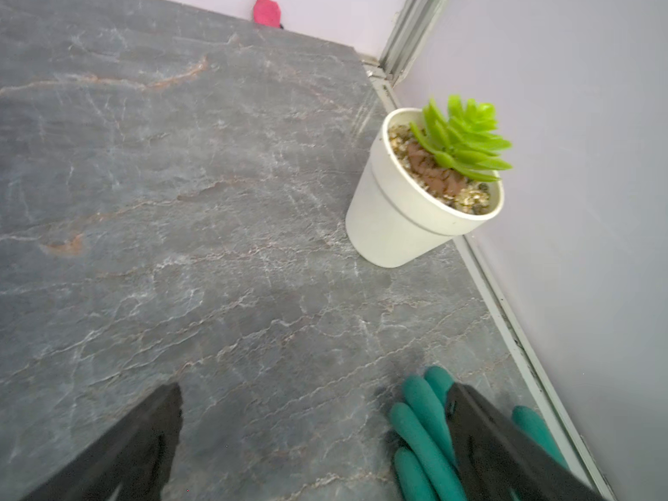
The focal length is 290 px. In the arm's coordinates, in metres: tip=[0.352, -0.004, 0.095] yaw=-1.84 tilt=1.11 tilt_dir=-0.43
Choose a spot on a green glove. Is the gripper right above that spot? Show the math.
Green glove: pixel (424, 417)
Spot straight below the gripper: (265, 428)
Error right in the picture ≈ 0.089 m
Error up in the picture ≈ 0.007 m
Picture right, in the arm's axes = (cos(yaw), sin(yaw)) = (cos(-1.84), sin(-1.84)) = (-0.266, -0.964)
Picture up, in the arm's axes = (-sin(yaw), cos(yaw)) = (0.964, -0.266)
Move = error right × picture right + error up × picture up = 0.089 × (-0.266, -0.964) + 0.007 × (0.964, -0.266) = (-0.017, -0.088) m
Target = tip + move = (0.352, -0.004) + (-0.017, -0.088) = (0.335, -0.092) m
Distance to move = √((-0.017)² + (-0.088)²) = 0.090 m
Lined up (within 0.02 m)? 0.090 ≥ 0.02, so no
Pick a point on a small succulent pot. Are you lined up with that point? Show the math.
Small succulent pot: pixel (398, 212)
Spot straight below the gripper: (265, 428)
Error right in the picture ≈ 0.064 m
Error up in the picture ≈ 0.111 m
Picture right, in the arm's axes = (cos(yaw), sin(yaw)) = (cos(-1.84), sin(-1.84)) = (-0.266, -0.964)
Picture up, in the arm's axes = (-sin(yaw), cos(yaw)) = (0.964, -0.266)
Move = error right × picture right + error up × picture up = 0.064 × (-0.266, -0.964) + 0.111 × (0.964, -0.266) = (0.090, -0.091) m
Target = tip + move = (0.352, -0.004) + (0.090, -0.091) = (0.442, -0.095) m
Distance to move = √(0.090² + (-0.091)²) = 0.128 m
Lined up (within 0.02 m)? 0.128 ≥ 0.02, so no
